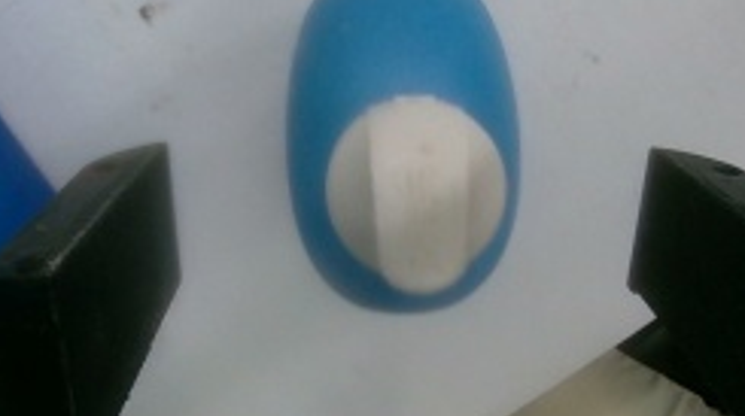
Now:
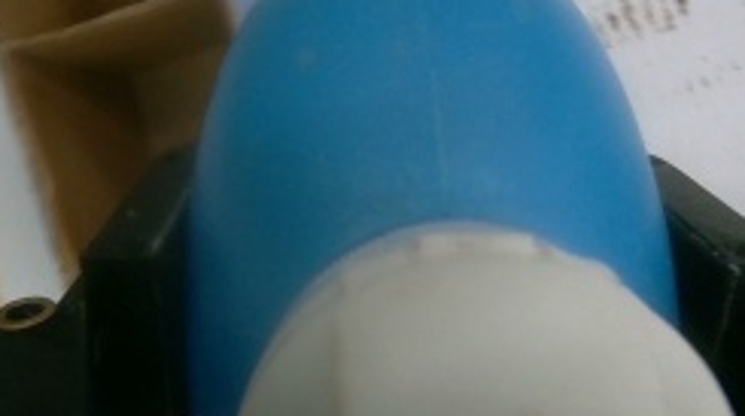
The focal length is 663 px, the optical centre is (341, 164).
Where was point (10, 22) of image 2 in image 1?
out of view
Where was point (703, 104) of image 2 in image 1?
out of view
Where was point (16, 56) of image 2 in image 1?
out of view
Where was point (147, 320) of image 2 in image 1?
on the gripper
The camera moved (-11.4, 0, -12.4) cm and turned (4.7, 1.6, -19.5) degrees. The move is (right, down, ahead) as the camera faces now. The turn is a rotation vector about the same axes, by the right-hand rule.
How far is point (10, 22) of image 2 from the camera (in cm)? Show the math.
Same point in image 1: out of view, so can't triangulate
Depth by eye ≈ 28.5 cm
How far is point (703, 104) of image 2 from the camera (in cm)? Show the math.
Same point in image 1: out of view, so can't triangulate
Depth by eye ≈ 42.8 cm
